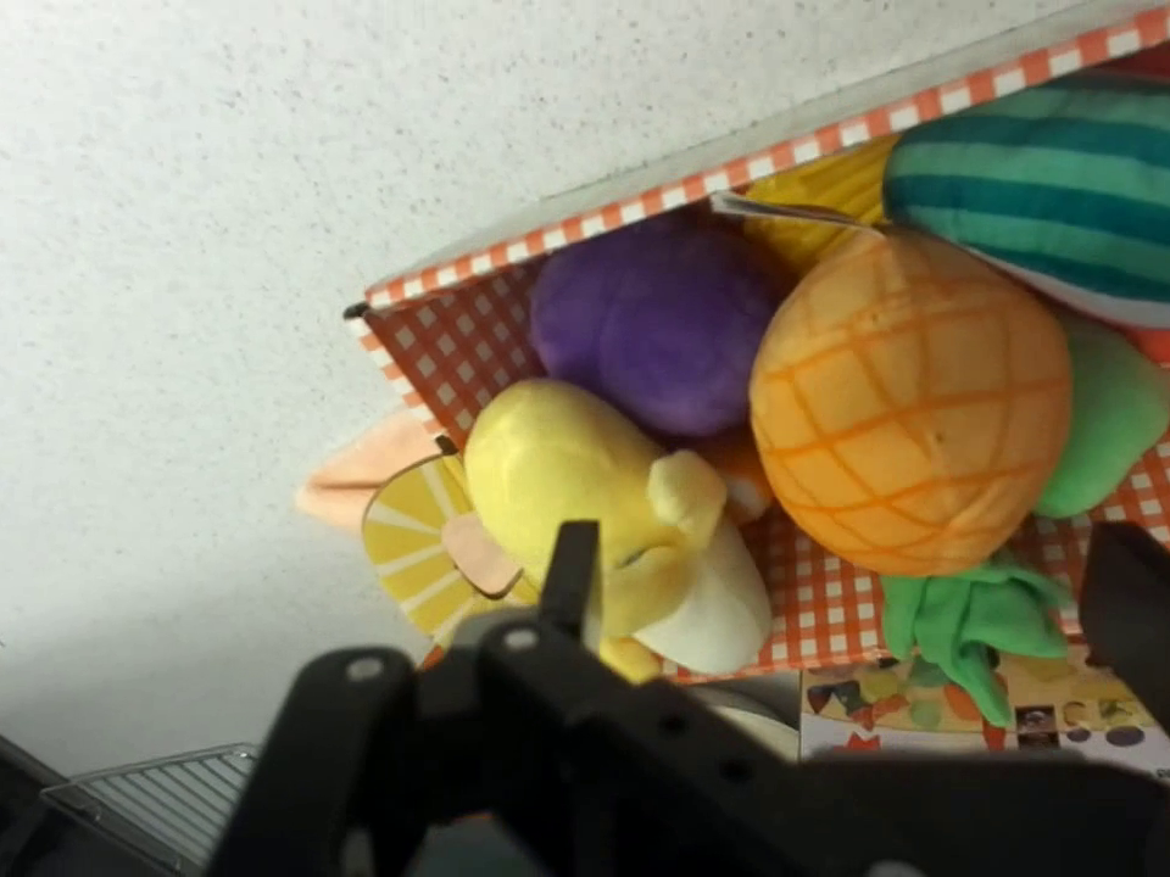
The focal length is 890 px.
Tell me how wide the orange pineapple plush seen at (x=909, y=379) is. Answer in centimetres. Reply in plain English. A grasp on the orange pineapple plush seen at (x=909, y=379) requires a jaw opening of about 7.9 centimetres.
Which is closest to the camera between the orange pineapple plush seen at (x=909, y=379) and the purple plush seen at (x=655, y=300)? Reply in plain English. In the comparison between the orange pineapple plush seen at (x=909, y=379) and the purple plush seen at (x=655, y=300), the closer to the camera is the orange pineapple plush.
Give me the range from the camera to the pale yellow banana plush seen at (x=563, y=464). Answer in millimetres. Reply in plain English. In camera coordinates, the pale yellow banana plush seen at (x=563, y=464) has a depth of 245 millimetres.
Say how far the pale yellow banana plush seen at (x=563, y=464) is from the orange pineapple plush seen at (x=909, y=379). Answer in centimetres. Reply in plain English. In the real scene, the pale yellow banana plush seen at (x=563, y=464) and the orange pineapple plush seen at (x=909, y=379) are separated by 9.5 centimetres, point to point.
